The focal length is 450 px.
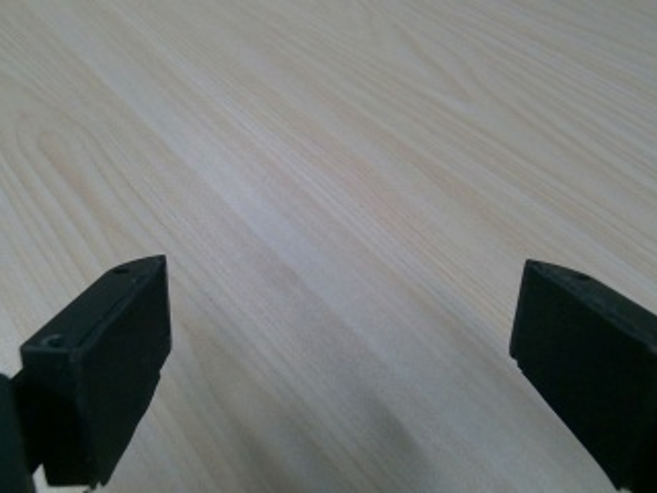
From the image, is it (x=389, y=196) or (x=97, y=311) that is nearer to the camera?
(x=97, y=311)

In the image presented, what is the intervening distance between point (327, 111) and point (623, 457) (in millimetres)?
166

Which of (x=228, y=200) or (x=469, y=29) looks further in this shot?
(x=469, y=29)

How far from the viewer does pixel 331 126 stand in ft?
0.647

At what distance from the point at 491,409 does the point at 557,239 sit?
3.11 inches

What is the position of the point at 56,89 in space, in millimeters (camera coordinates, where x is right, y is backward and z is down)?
(-117, -183, -68)

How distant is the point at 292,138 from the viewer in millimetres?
189

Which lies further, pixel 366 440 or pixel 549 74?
pixel 549 74

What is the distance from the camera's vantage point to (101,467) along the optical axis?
2.58 inches

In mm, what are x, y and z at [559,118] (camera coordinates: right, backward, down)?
(113, -227, -63)

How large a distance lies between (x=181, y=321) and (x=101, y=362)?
0.074m

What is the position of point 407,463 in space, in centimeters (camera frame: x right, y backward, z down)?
(2.2, -12.6, 6.0)

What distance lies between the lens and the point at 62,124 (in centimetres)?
17.4

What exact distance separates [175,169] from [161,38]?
8.7 centimetres

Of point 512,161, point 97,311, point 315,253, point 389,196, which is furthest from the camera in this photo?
point 512,161

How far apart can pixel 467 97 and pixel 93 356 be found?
211mm

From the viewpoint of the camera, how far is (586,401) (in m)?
0.081

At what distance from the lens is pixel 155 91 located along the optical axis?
192mm

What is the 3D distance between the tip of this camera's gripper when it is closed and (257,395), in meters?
0.046

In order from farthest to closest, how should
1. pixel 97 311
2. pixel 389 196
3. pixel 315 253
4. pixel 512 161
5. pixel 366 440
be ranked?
1. pixel 512 161
2. pixel 389 196
3. pixel 315 253
4. pixel 366 440
5. pixel 97 311

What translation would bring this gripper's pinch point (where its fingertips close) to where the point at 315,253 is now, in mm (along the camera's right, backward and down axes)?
(-6, -47, -4)

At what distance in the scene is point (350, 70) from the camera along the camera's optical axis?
0.222 m

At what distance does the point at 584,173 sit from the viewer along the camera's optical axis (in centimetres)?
20.7

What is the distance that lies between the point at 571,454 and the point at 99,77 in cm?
22.8

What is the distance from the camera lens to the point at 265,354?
0.447 feet

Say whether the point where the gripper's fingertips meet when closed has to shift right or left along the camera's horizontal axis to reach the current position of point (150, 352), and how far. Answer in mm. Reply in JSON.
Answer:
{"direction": "left", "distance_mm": 35}

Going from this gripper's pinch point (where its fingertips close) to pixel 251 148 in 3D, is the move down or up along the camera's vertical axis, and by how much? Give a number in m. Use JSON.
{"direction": "up", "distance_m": 0.047}
